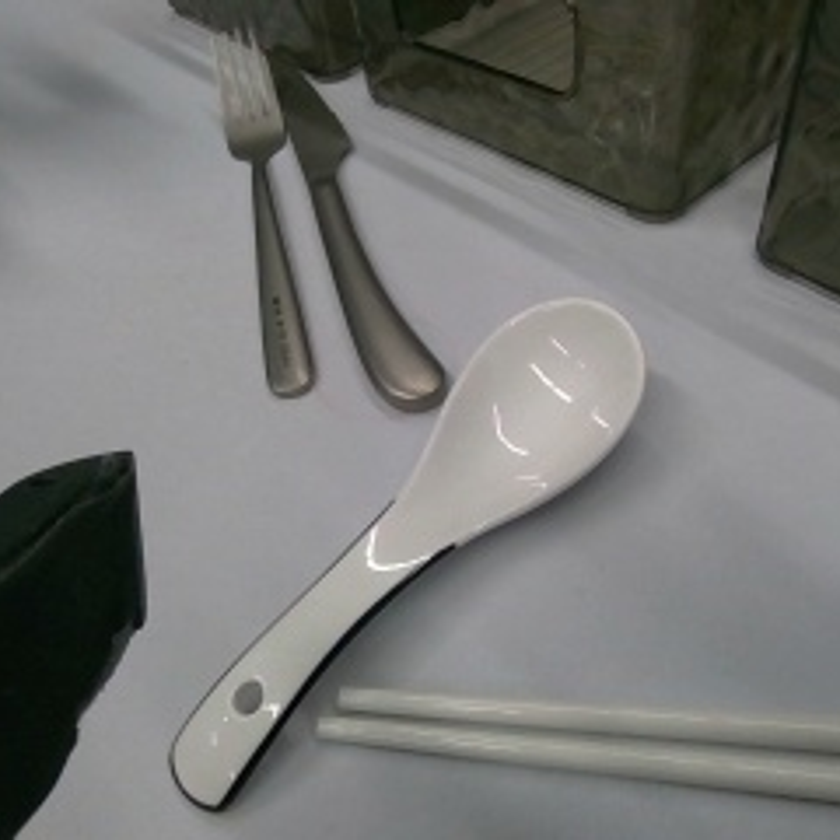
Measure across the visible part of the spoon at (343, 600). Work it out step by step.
Real size ≈ 13.4 cm
Endpoints: (172, 772), (625, 319)
Size in the image = √((625 − 172)² + (772 − 319)²) = 641 px
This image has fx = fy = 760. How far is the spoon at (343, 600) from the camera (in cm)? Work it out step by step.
Depth = focal length × real size / size in the image = 760 × 13.4 / 641 = 15.9 cm
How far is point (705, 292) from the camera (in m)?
0.211
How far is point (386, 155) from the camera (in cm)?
28.3
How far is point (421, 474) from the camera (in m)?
0.171
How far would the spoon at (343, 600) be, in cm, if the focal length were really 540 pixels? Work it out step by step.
Depth = focal length × real size / size in the image = 540 × 13.4 / 641 = 11.3 cm
